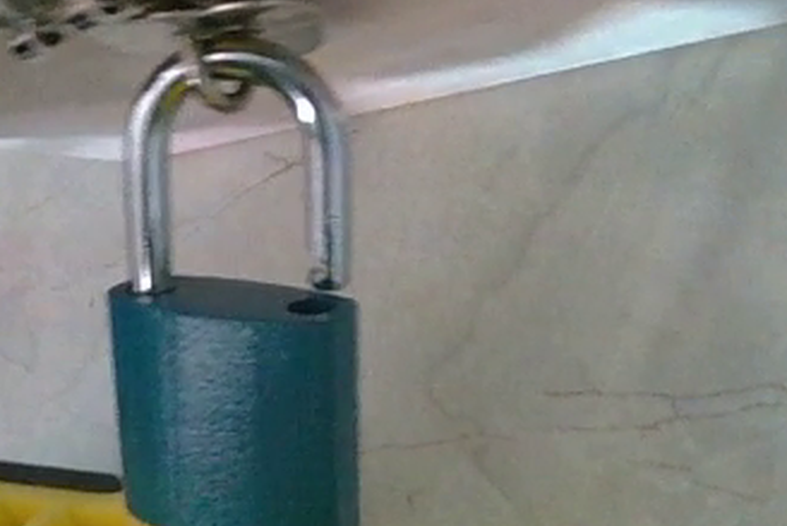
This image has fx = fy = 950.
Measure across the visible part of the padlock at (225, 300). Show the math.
Actual size ≈ 2.4 cm
Opposite edges: (109, 302), (349, 299)
Size in pixels = √((349 - 109)² + (302 - 299)²) = 240 px
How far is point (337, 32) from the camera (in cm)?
10.2
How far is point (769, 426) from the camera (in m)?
0.100
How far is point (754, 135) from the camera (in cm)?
10.2
